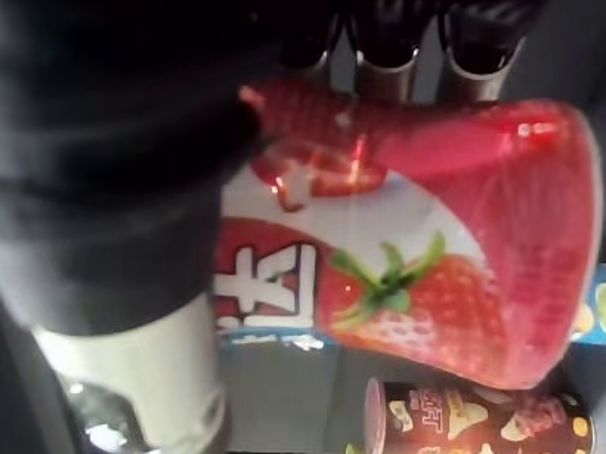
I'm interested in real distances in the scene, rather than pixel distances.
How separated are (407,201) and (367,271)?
1.6 centimetres

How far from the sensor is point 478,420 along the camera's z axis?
0.354 metres

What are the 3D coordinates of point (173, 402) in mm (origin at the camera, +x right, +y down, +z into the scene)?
(-23, 31, 80)

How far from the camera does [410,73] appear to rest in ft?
0.385

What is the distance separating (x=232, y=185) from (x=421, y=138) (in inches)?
1.48

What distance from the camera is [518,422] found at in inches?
13.90

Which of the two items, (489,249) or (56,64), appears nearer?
(56,64)

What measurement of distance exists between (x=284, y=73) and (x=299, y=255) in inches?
1.85

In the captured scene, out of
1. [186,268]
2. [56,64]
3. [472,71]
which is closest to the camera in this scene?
[56,64]

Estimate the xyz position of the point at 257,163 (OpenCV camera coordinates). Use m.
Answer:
(-0.009, -0.012, 0.087)

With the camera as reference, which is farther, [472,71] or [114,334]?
[472,71]

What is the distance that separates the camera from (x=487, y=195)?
8.4 centimetres

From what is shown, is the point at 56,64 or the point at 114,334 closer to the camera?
the point at 56,64

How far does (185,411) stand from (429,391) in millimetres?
336

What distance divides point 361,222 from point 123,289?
44 millimetres

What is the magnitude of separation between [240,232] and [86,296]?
31 mm

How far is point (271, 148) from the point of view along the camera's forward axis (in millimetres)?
87

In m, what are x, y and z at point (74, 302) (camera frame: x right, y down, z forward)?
(-0.034, 0.011, 0.067)

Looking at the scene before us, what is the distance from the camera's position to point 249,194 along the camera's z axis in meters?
0.087

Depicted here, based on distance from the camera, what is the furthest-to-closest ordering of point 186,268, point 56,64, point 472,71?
point 472,71
point 186,268
point 56,64

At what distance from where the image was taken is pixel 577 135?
3.18 inches

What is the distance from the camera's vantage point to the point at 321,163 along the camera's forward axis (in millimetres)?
85

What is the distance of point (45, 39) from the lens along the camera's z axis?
0.150 feet
